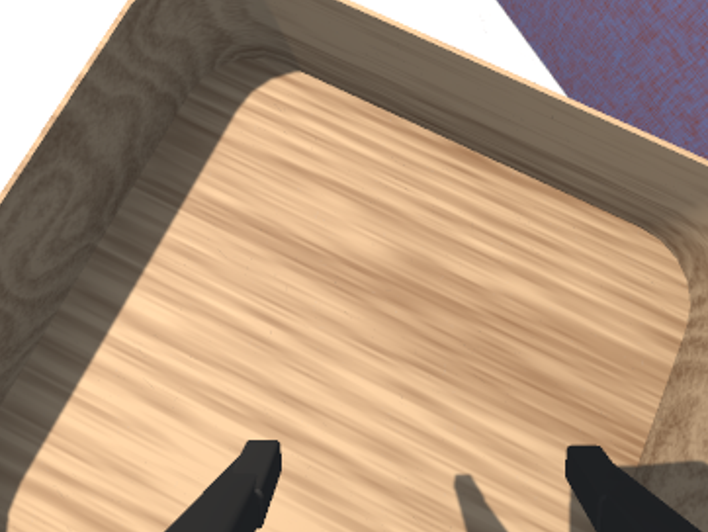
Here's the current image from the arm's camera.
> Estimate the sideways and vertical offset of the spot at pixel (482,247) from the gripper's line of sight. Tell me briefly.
Just 4.7 cm right and 1.5 cm up.
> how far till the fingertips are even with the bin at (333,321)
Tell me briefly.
It's 18.3 cm.
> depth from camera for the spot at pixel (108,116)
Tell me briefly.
The camera is 26.7 cm from the spot at pixel (108,116).
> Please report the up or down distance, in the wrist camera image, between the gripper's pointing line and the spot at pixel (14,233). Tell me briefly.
3.2 cm up relative to the gripper axis.
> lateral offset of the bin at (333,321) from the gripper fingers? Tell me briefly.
Should be 3.6 cm left.
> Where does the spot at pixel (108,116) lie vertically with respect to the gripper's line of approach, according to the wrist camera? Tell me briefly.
That's 8.4 cm up, gripper frame.
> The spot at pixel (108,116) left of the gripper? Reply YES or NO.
YES
